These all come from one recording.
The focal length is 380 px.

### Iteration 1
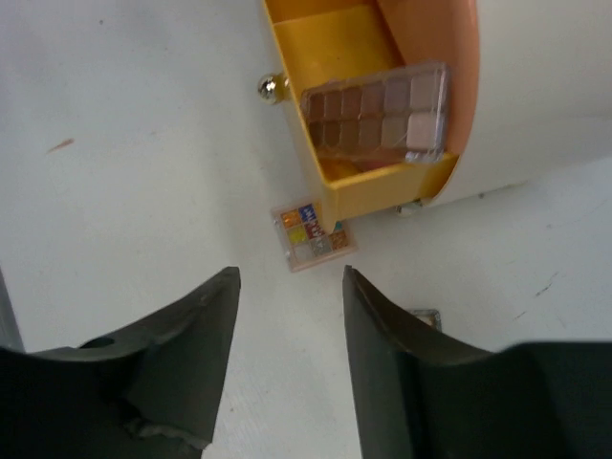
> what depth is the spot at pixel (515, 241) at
The camera is separated from the spot at pixel (515, 241) by 379 mm.
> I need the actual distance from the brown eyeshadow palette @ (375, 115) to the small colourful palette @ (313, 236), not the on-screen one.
The brown eyeshadow palette @ (375, 115) and the small colourful palette @ (313, 236) are 173 mm apart.
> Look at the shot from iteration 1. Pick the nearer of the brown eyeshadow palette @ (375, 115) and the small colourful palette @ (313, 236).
For the brown eyeshadow palette @ (375, 115) versus the small colourful palette @ (313, 236), closer to the camera is the brown eyeshadow palette.

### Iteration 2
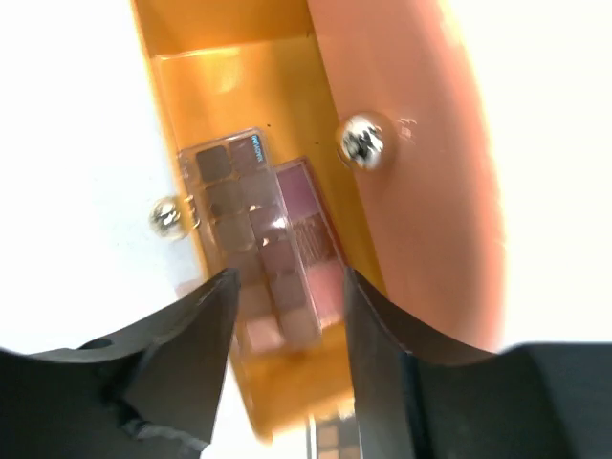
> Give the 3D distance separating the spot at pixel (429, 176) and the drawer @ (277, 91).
The 3D distance between the spot at pixel (429, 176) and the drawer @ (277, 91) comes to 156 mm.
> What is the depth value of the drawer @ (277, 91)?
The drawer @ (277, 91) has a depth from the camera of 244 mm.
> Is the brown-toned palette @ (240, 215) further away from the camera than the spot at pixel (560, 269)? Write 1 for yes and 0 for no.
1
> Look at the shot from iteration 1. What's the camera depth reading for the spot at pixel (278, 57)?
The spot at pixel (278, 57) appears at a camera distance of 266 mm.
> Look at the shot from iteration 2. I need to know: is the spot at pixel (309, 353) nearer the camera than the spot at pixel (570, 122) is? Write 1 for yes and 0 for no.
0

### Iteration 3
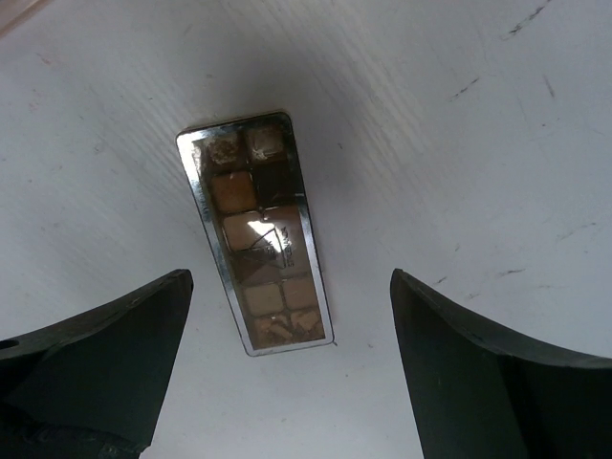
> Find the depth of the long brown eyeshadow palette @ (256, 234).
The range from the camera to the long brown eyeshadow palette @ (256, 234) is 186 mm.
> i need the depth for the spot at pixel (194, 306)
The spot at pixel (194, 306) is at a depth of 213 mm.
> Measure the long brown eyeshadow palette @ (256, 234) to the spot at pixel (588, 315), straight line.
The 3D distance between the long brown eyeshadow palette @ (256, 234) and the spot at pixel (588, 315) comes to 205 mm.
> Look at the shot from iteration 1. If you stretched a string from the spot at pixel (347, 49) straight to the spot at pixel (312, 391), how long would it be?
The straight-line distance between the spot at pixel (347, 49) and the spot at pixel (312, 391) is 314 mm.
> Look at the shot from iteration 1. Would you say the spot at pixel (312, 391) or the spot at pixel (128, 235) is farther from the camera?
Of the spot at pixel (312, 391) and the spot at pixel (128, 235), the more remote from the camera is the spot at pixel (128, 235).
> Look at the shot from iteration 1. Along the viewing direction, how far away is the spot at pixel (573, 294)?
The depth of the spot at pixel (573, 294) is 360 mm.
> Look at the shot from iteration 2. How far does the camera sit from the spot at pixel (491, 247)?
In camera coordinates, the spot at pixel (491, 247) has a depth of 106 mm.
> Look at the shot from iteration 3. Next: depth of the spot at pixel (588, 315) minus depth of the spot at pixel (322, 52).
Behind the spot at pixel (322, 52), at a greater camera distance, sits the spot at pixel (588, 315), by 67 mm.
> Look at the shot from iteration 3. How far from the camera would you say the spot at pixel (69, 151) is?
By my estimate, the spot at pixel (69, 151) is 172 mm from the camera.
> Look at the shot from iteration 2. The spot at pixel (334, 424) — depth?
Relative to the camera, the spot at pixel (334, 424) sits at a depth of 335 mm.
